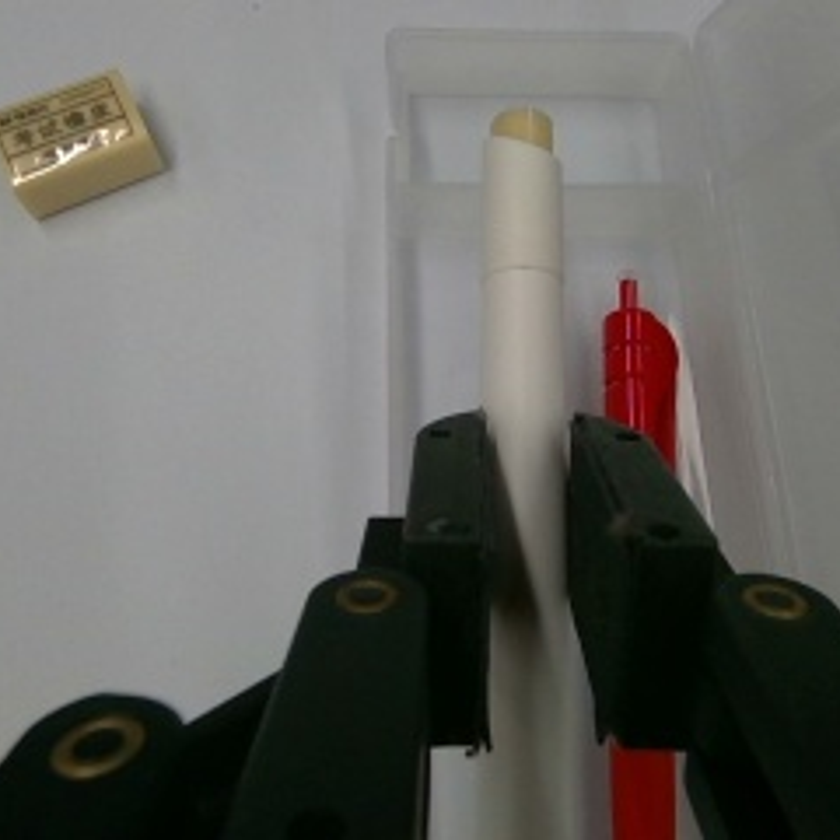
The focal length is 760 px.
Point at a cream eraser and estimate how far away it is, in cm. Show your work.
Pixel: (71, 138)
Edges: (5, 169), (142, 116)
Size in the image = √((142 - 5)² + (169 - 116)²) = 147 px
Physical size ≈ 3.1 cm
Distance from the camera = focal length × physical size / size in the image = 760 × 3.1 / 147 = 16.0 cm
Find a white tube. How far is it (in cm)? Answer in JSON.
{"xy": [537, 764], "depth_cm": 8.3}
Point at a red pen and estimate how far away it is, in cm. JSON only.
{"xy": [638, 348], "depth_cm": 16.0}
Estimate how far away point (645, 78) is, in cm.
19.0
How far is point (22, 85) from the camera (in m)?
0.186
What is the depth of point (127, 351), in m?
0.166
